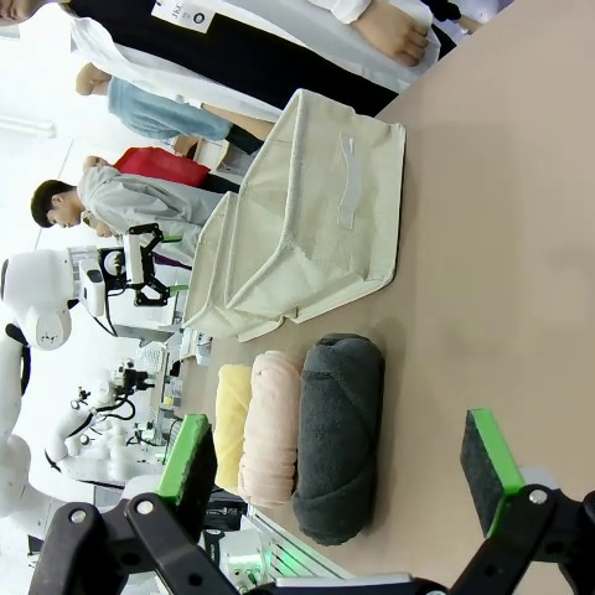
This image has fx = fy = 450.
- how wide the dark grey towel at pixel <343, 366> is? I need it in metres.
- 0.077 metres or so.
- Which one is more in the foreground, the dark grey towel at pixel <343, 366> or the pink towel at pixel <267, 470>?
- The dark grey towel is the nearer one.
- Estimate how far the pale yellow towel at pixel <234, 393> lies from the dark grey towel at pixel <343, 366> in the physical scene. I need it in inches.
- Best guess: 15.0 inches.
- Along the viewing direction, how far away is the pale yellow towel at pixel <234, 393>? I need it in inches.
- The camera is 29.1 inches from the pale yellow towel at pixel <234, 393>.
